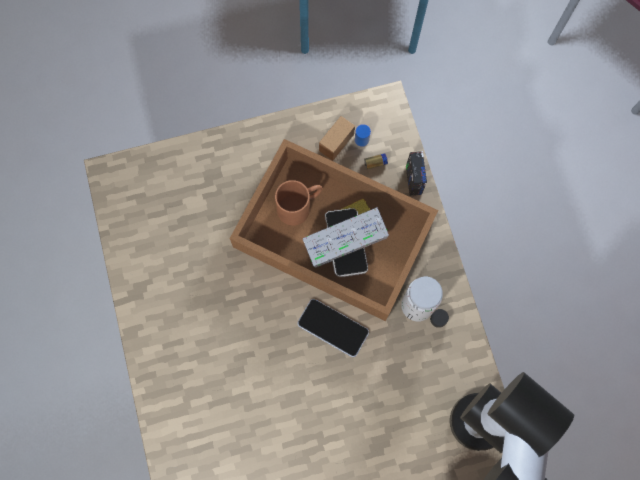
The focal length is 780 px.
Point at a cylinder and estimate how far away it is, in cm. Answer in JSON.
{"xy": [362, 135], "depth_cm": 178.5}
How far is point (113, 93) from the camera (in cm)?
271.3
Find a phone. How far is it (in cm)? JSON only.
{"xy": [333, 327], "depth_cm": 170.6}
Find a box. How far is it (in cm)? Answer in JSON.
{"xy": [336, 138], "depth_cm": 177.9}
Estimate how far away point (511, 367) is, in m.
2.466
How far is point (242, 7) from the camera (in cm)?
280.9
